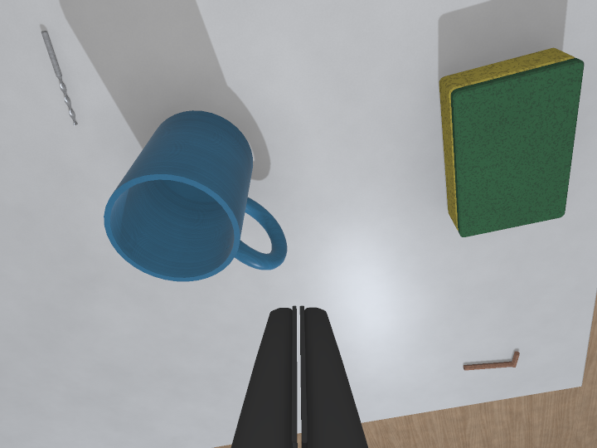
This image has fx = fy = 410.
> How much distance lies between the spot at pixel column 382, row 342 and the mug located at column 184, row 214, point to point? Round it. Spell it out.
Twenty-two centimetres.
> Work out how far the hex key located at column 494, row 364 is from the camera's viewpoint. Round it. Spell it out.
Forty centimetres.
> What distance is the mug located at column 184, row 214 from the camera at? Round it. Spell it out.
Twenty-seven centimetres.
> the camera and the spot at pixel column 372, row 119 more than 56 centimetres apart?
No.
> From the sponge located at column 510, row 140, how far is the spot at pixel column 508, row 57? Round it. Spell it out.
Five centimetres.
